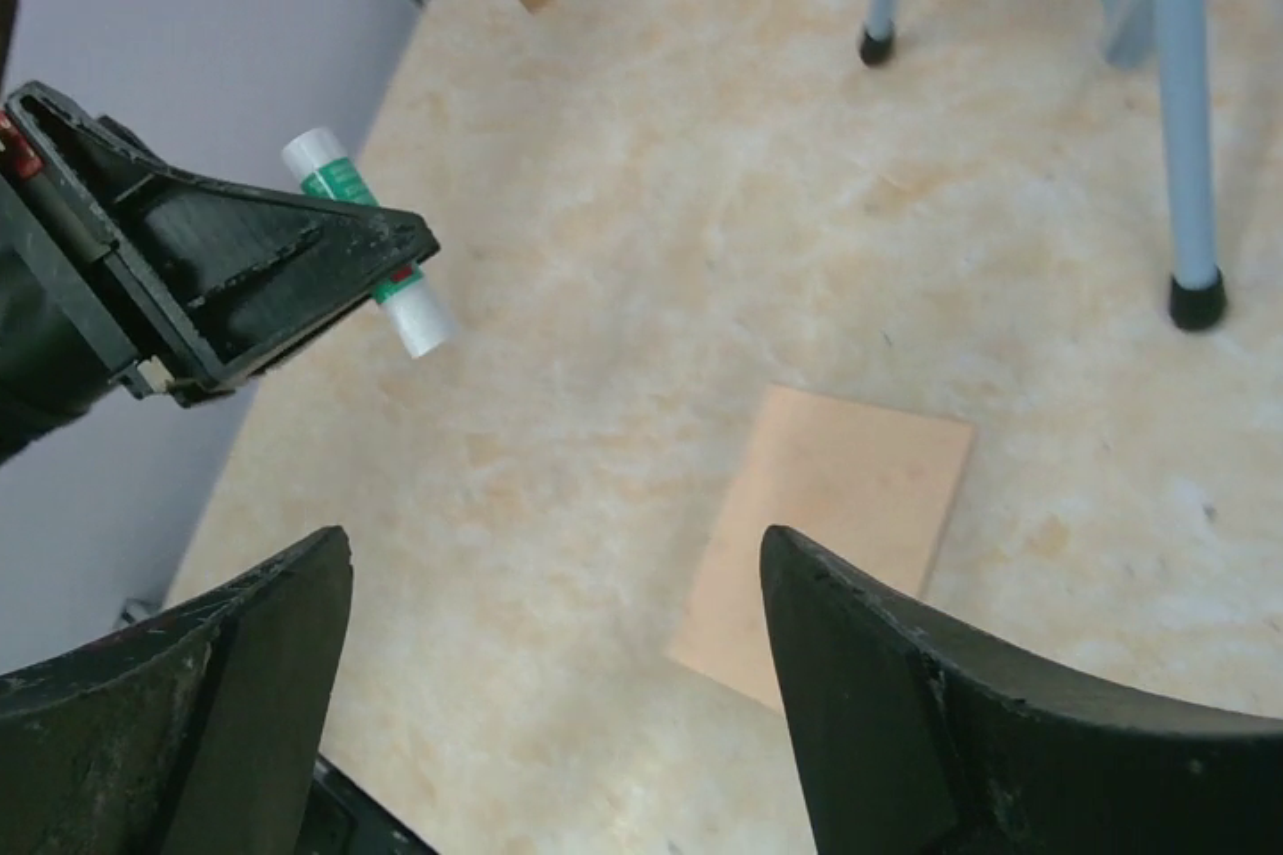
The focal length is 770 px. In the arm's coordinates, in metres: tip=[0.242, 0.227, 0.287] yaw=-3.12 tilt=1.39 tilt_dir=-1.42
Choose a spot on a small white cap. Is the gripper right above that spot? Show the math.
Small white cap: pixel (416, 310)
Where the gripper would land: (905, 706)
Gap right in the image: about -0.082 m
Gap up in the image: about 0.107 m
Image right, in the arm's axes = (cos(yaw), sin(yaw)) = (cos(-3.12), sin(-3.12)) = (-1.000, -0.022)
Image up, in the arm's axes = (-sin(yaw), cos(yaw)) = (0.022, -1.000)
Move = gap right * image right + gap up * image up = -0.082 * (-1.000, -0.022) + 0.107 * (0.022, -1.000) = (0.084, -0.105) m
New position = tip + move = (0.242, 0.227) + (0.084, -0.105) = (0.326, 0.122) m
Distance to move = sqrt(0.084^2 + (-0.105)^2) = 0.134 m
Lined up (within 0.02 m)? 0.134 >= 0.02, so no
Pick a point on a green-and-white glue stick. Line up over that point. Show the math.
Green-and-white glue stick: pixel (316, 159)
Where the gripper would land: (905, 706)
Gap right in the image: about -0.089 m
Gap up in the image: about 0.144 m
Image right, in the arm's axes = (cos(yaw), sin(yaw)) = (cos(-3.12), sin(-3.12)) = (-1.000, -0.022)
Image up, in the arm's axes = (-sin(yaw), cos(yaw)) = (0.022, -1.000)
Move = gap right * image right + gap up * image up = -0.089 * (-1.000, -0.022) + 0.144 * (0.022, -1.000) = (0.092, -0.142) m
New position = tip + move = (0.242, 0.227) + (0.092, -0.142) = (0.334, 0.085) m
Distance to move = sqrt(0.092^2 + (-0.142)^2) = 0.169 m
Already lined up (within 0.02 m)? 0.169 >= 0.02, so no
